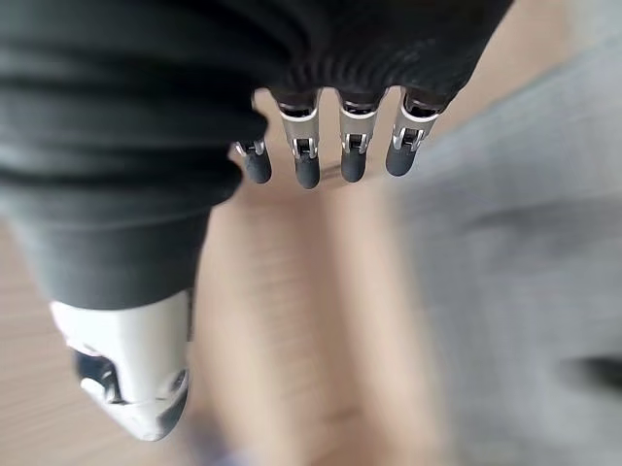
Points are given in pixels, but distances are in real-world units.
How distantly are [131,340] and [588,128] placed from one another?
0.680 meters

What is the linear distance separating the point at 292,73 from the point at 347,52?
1.4cm

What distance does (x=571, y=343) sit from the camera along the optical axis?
1.674 feet

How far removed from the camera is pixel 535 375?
21.60 inches

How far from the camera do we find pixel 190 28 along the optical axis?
0.046 metres

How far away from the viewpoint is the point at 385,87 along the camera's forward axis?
0.093m

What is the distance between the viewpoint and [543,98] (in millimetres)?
513

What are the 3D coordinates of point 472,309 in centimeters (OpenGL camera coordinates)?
(35.2, -12.2, -61.0)

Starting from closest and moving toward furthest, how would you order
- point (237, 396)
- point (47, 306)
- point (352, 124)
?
point (352, 124) < point (237, 396) < point (47, 306)

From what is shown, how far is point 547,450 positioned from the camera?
1.772 ft

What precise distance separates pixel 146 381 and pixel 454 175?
0.677 metres

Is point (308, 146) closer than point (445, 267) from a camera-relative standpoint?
Yes

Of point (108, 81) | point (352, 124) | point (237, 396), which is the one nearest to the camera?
point (108, 81)

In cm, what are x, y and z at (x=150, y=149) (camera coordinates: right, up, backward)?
(-2.4, 1.7, -5.1)

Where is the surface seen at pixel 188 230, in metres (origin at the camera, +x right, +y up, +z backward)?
(-0.023, 0.004, -0.065)

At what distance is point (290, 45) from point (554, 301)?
2.147 feet

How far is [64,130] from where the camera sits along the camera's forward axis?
46 mm

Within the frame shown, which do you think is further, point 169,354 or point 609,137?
point 609,137

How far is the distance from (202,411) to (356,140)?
51.5 cm

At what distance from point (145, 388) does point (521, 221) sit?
65.3cm

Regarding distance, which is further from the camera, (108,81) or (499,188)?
(499,188)

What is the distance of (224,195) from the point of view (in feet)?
0.217

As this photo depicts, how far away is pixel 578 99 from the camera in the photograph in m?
0.482
